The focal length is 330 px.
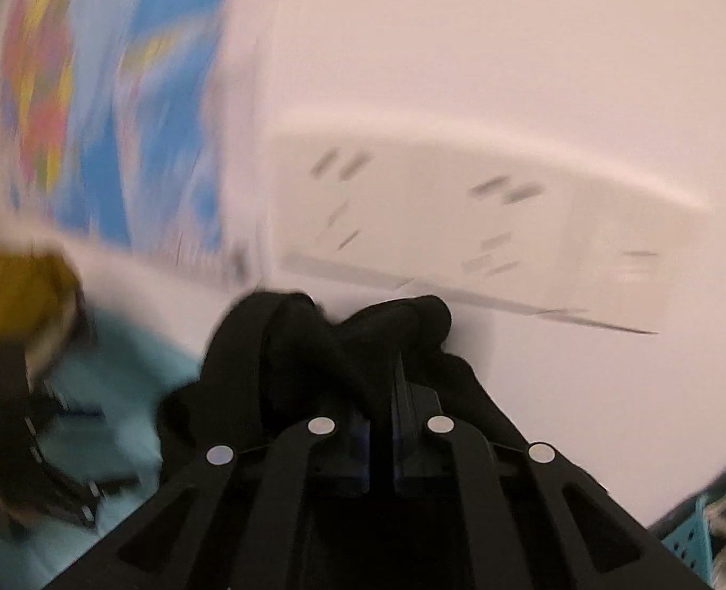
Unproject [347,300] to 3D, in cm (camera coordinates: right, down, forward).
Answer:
(-1.1, 0.4, 24.0)

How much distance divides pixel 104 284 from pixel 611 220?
1.861 feet

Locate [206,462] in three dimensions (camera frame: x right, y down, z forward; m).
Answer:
(-0.039, 0.041, 0.067)

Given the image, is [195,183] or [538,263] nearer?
[538,263]

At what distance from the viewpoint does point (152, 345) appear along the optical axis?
1.162 feet

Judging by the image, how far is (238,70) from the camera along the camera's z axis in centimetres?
17.2

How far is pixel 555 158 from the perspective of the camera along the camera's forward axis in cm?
14.7

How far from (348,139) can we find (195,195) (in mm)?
140

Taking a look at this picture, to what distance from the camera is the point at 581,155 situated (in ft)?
0.460

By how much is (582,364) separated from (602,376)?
25mm

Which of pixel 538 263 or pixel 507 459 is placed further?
pixel 538 263

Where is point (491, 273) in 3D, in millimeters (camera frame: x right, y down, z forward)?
(79, -13, 193)

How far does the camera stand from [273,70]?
0.167 meters

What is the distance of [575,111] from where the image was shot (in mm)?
130

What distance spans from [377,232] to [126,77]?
0.280 metres

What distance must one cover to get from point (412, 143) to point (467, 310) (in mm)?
112

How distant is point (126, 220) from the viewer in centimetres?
28.1

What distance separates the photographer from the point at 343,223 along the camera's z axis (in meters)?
0.208

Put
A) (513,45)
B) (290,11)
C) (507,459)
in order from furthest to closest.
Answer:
(290,11), (513,45), (507,459)

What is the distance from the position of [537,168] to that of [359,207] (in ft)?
0.358

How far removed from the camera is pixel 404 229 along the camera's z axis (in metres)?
0.197

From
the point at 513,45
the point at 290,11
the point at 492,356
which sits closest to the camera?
the point at 513,45

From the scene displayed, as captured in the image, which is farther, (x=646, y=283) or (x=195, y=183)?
(x=195, y=183)
